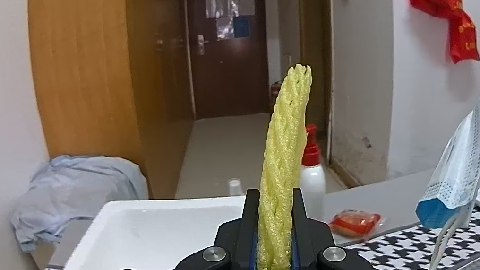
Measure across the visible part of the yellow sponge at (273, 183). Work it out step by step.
Real size ≈ 1.3 cm
Edge pixels: (261, 182), (295, 187)
Apparent size = √((295 - 261)² + (187 - 182)²) = 34 px
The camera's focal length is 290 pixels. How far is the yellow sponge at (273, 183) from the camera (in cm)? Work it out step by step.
Depth = focal length · real size / apparent size = 290 · 1.3 / 34 = 11.1 cm
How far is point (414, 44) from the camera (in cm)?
132.8
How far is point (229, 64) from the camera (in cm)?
376.4
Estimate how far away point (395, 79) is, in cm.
136.4
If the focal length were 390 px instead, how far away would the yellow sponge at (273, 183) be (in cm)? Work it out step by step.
Depth = focal length · real size / apparent size = 390 · 1.3 / 34 = 14.9 cm
